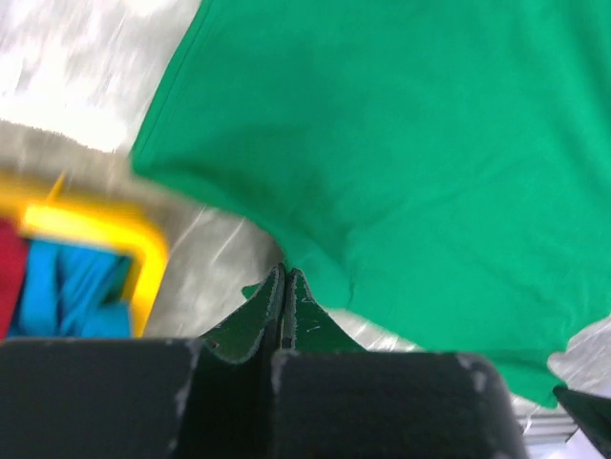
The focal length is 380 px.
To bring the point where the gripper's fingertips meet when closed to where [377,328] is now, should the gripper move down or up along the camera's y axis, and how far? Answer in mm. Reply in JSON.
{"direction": "down", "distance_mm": 82}

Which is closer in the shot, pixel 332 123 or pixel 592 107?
pixel 332 123

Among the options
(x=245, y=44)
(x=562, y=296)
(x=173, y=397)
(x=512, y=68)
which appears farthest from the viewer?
(x=562, y=296)

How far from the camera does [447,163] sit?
310 mm

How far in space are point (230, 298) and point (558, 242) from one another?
1.178 feet

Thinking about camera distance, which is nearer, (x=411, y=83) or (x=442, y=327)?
(x=411, y=83)

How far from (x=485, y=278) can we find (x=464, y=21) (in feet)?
0.851

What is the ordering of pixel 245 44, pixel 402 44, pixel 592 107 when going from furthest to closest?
pixel 592 107, pixel 402 44, pixel 245 44

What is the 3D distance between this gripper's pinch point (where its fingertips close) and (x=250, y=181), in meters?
0.134

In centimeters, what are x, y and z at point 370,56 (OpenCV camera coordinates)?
(4.5, -11.7, 24.8)

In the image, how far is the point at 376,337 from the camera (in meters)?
0.391

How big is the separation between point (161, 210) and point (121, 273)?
1.99 inches

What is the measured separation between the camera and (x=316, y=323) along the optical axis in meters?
0.090

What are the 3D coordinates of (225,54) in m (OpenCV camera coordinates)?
(-0.047, -0.106, 0.221)

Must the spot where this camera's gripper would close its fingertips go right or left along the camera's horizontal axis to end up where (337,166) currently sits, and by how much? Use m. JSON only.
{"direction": "right", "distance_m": 0.031}

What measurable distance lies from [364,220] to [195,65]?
0.576 ft

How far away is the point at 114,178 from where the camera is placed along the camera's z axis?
23.5 centimetres

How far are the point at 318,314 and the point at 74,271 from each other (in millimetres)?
179

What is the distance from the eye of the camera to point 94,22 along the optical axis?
194mm

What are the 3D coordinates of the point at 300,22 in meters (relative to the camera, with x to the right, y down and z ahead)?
(-0.002, -0.127, 0.225)

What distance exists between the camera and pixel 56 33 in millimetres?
192

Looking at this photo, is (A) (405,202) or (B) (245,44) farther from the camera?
(A) (405,202)

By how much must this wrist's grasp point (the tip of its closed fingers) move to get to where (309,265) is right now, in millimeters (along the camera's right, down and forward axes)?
(11, 10, 159)

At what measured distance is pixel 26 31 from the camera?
188mm

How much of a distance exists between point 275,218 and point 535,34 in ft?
0.783

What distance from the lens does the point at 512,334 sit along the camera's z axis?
0.469 m

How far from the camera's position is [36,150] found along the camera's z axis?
8.41 inches
